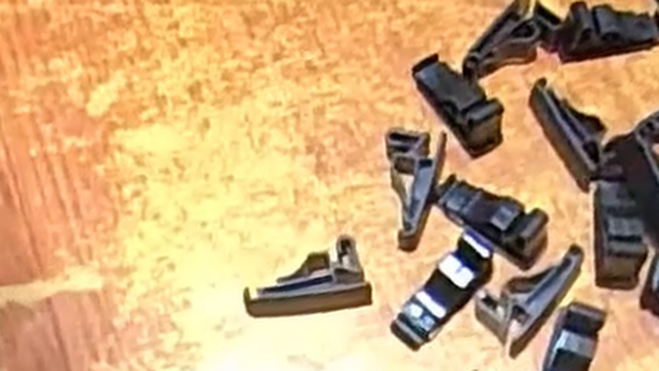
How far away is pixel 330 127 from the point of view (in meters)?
0.28

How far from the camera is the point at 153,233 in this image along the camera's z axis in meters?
0.27

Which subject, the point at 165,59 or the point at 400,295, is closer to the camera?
the point at 400,295

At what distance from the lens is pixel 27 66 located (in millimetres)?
292

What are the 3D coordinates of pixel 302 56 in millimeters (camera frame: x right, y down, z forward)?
(-7, -35, 294)

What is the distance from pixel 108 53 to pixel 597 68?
134 mm

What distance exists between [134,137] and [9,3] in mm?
53

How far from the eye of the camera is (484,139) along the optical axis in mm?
278

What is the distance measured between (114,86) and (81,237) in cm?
4.4

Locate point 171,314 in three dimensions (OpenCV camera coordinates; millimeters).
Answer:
(-39, 32, 264)

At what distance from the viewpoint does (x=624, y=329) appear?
0.26 metres

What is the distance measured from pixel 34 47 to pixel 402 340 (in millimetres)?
127

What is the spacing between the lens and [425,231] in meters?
0.27

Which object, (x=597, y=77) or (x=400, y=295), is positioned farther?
(x=597, y=77)

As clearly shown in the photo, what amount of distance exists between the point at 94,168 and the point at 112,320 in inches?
1.64

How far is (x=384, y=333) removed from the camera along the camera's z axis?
0.857 feet

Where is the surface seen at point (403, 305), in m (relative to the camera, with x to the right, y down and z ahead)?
(0.018, 0.030, 0.263)

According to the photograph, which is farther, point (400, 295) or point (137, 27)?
point (137, 27)

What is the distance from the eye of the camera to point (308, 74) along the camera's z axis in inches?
11.49

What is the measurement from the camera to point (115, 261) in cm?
27.1

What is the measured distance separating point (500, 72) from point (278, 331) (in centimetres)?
9.3
